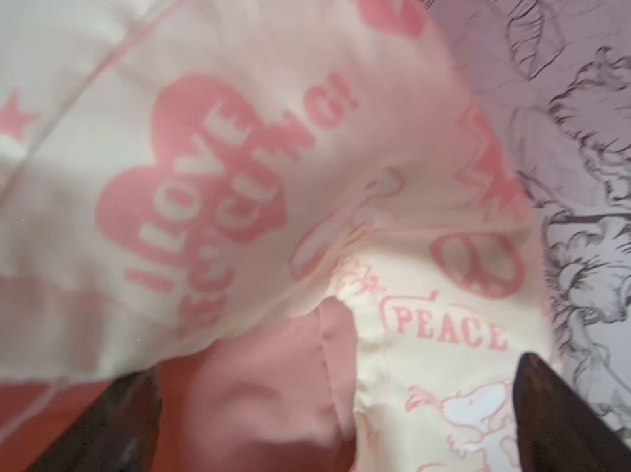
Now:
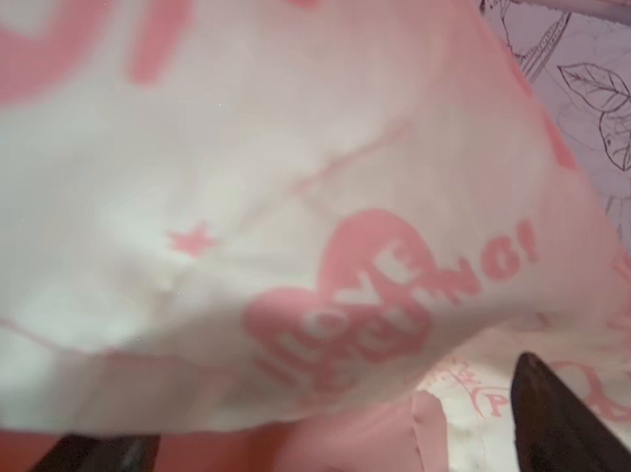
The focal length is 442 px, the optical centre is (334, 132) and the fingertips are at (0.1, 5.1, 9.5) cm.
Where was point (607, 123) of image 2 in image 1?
[514, 31]
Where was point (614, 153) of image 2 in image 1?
[521, 62]
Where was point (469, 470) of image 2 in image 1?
[375, 380]
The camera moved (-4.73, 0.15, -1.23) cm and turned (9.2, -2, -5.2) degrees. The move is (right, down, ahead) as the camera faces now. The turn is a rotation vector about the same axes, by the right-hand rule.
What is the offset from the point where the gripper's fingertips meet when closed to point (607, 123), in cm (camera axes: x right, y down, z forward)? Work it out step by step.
Same point in image 1: (514, 31)
Lens distortion: small
Corrected for the turn = (514, 31) rotated by (-9.2, 2, 5.2) degrees = (534, 120)
Parallax in x = 534 - 607 = -73 px
Pixels from centre = 534 - 334 = 200 px
Depth = (focal length · move right - pixels from centre · move ahead) / parallax = (442 · (-4.73) - 200 · (-1.23)) / (-73) = (-2090.66 - (-246)) / (-73) = -1844.66 / (-73) = 25.3 cm
Right of the camera = (x - centre x) · depth / focal length = (607 - 334) · 25.3 / 442 = 15.6 cm
Down from the camera = (y - centre y) · depth / focal length = (123 - 132) · 25.3 / 442 = -0.5 cm
From the fingertips = (right, down, depth) - fingertips = (15.6, -0.5, 25.3) - (0.1, 5.1, 9.5) = (15.5, -5.6, 15.8) cm
Between the fingers? no
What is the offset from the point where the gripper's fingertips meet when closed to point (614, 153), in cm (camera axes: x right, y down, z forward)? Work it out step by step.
Same point in image 1: (521, 62)
Lens distortion: small
Corrected for the turn = (521, 62) rotated by (-9.2, 2, 5.2) degrees = (540, 151)
Parallax in x = 540 - 614 = -74 px
Pixels from centre = 540 - 334 = 206 px
Depth = (focal length · move right - pixels from centre · move ahead) / parallax = (442 · (-4.73) - 206 · (-1.23)) / (-74) = (-2090.66 - (-253.38)) / (-74) = -1837.28 / (-74) = 24.8 cm
Right of the camera = (x - centre x) · depth / focal length = (614 - 334) · 24.8 / 442 = 15.7 cm
Down from the camera = (y - centre y) · depth / focal length = (153 - 132) · 24.8 / 442 = 1.2 cm
From the fingertips = (right, down, depth) - fingertips = (15.7, 1.2, 24.8) - (0.1, 5.1, 9.5) = (15.6, -3.9, 15.3) cm
Between the fingers? no
